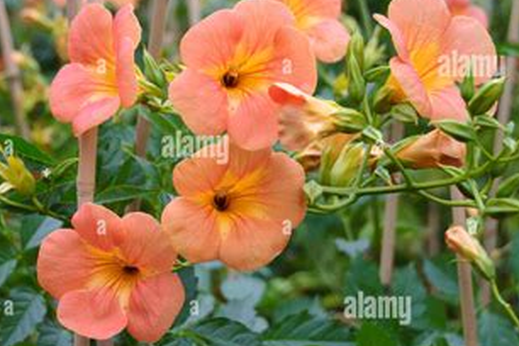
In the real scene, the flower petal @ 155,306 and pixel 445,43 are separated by one hundred ninety-four millimetres, point to point.
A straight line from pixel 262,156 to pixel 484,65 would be one hundred twenty-seven millimetres long.
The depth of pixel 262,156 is eight hundred forty millimetres.
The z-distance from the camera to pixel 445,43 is eight hundred seventy-one millimetres.
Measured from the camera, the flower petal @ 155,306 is eight hundred fifty-nine millimetres away.
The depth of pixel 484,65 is eight hundred seventy-seven millimetres.
